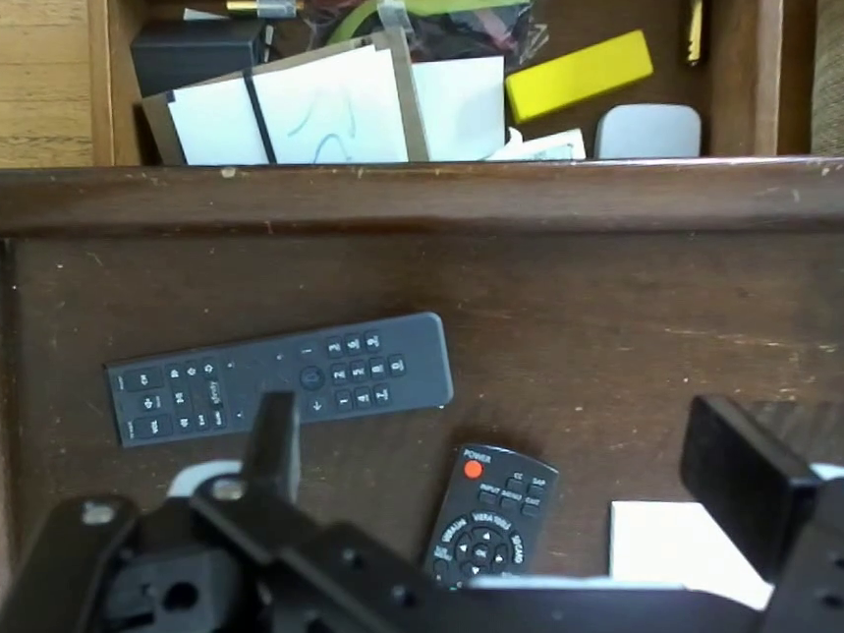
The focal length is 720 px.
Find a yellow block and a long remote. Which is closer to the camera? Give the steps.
Yellow block: at (580, 76), depth: about 43.0 cm
Long remote: at (488, 517), depth: about 34.9 cm
Comparison: 34.9 < 43.0
Answer: long remote
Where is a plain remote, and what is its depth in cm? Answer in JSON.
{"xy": [347, 365], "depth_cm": 34.8}
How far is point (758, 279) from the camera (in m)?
0.353
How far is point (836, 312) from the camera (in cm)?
35.2
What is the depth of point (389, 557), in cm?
9.2
